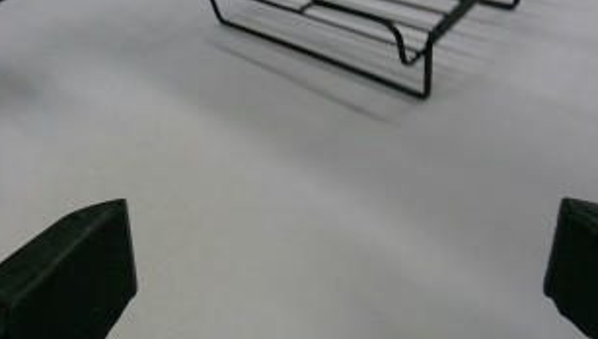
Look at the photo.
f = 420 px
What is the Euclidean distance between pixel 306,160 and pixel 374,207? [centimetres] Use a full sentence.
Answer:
The segment joining pixel 306,160 and pixel 374,207 has a length of 4.9 centimetres.
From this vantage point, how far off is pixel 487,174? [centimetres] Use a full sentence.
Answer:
The camera is separated from pixel 487,174 by 20.5 centimetres.
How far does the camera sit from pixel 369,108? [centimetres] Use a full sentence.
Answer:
Relative to the camera, pixel 369,108 sits at a depth of 25.3 centimetres.
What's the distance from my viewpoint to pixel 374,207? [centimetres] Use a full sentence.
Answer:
The camera sees pixel 374,207 at a depth of 20.5 centimetres.
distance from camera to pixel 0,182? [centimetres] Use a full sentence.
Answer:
The distance from the camera to pixel 0,182 is 27.6 centimetres.
